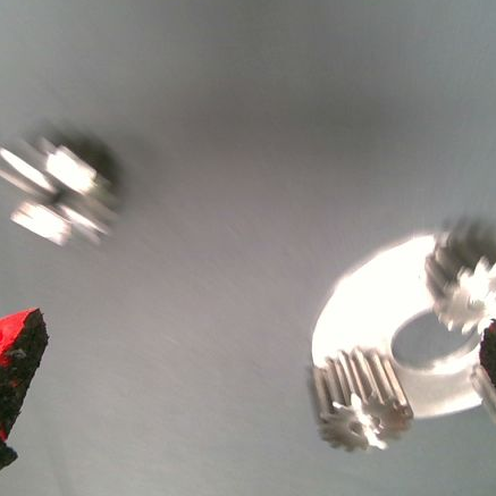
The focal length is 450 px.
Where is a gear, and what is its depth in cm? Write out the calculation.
Location: (364, 410)
Opposite edges: (357, 350), (369, 446)
Apparent size = sqrt((369 - 357)^2 + (446 - 350)^2) = 97 px
Real size ≈ 5.1 cm
Depth = focal length * real size / apparent size = 450 * 5.1 / 97 = 23.7 cm
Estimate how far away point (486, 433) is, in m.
0.31
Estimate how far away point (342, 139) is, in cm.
19.6
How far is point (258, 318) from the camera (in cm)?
24.6
